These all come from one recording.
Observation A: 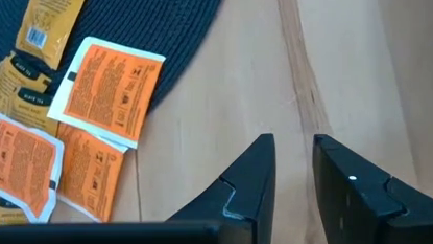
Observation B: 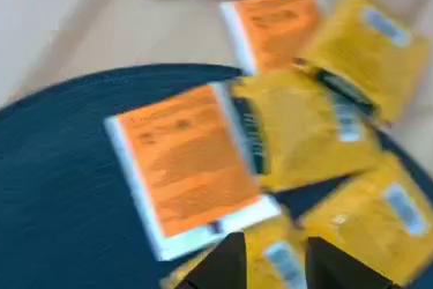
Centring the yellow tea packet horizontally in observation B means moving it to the left.
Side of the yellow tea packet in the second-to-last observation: left.
